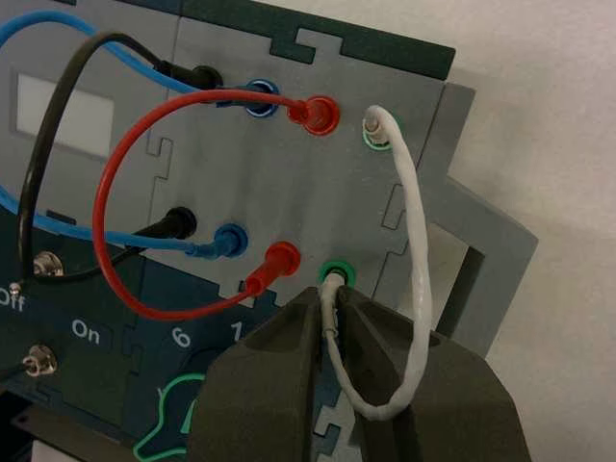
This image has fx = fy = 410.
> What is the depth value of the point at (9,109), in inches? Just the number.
7.2
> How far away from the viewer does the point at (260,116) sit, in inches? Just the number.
6.1
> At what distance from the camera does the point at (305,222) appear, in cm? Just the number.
16.1
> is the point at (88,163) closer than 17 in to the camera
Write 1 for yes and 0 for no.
1
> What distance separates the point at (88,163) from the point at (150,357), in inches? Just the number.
3.8
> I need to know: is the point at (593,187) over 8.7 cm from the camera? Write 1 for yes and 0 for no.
1
